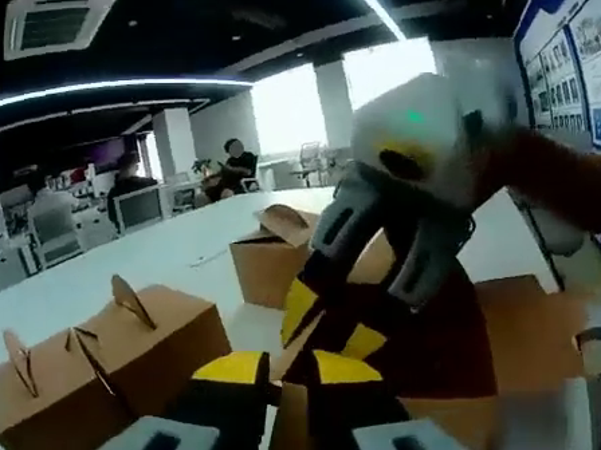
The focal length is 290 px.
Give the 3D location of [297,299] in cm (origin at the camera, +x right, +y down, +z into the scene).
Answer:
(-0.2, 4.9, 18.1)

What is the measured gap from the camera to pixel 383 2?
2528mm

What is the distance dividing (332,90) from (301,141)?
106.5 cm

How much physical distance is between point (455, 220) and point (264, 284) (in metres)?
0.233

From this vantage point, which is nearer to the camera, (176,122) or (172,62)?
(172,62)

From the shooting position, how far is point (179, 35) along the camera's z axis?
2596 millimetres

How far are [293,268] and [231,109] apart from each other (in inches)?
220.51

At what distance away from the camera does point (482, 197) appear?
12.8 cm

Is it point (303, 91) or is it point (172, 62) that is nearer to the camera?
point (172, 62)

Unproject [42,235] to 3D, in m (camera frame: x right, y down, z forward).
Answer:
(-2.242, 0.091, 1.698)

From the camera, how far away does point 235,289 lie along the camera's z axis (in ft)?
1.289

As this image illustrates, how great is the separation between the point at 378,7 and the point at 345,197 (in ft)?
11.275

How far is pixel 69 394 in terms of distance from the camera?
9.8cm

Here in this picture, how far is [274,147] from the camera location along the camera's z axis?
506.4 cm

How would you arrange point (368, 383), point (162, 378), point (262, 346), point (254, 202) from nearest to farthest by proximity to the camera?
point (368, 383) < point (162, 378) < point (262, 346) < point (254, 202)

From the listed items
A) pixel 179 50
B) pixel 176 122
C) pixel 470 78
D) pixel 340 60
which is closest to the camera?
pixel 470 78

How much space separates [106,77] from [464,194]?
428.1 cm

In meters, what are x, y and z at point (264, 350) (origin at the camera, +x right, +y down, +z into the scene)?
(-0.033, 0.123, 0.256)

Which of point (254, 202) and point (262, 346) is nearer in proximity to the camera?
point (262, 346)

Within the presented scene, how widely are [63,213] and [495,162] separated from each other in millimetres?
2807

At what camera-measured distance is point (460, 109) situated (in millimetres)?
106

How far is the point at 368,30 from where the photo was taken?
349.7cm

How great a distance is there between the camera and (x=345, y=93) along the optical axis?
4.322m
